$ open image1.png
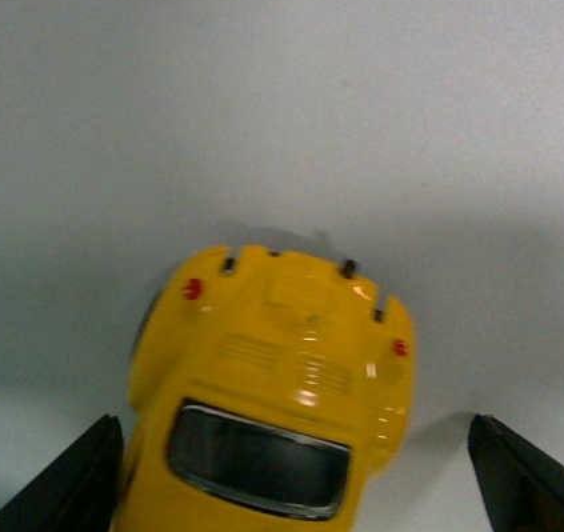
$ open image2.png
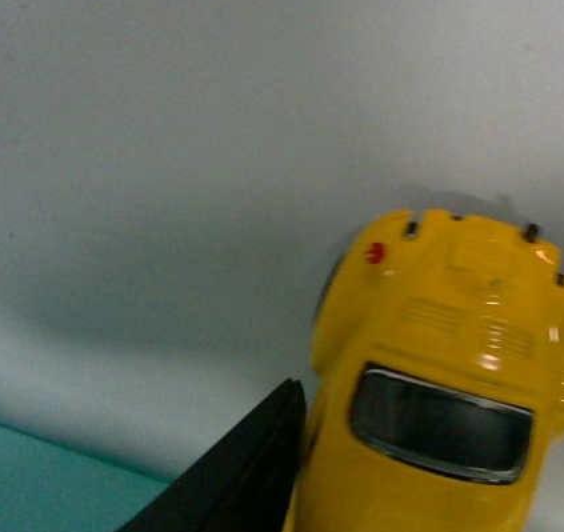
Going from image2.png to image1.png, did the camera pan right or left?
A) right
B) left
A

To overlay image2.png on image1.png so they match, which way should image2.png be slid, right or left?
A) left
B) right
A

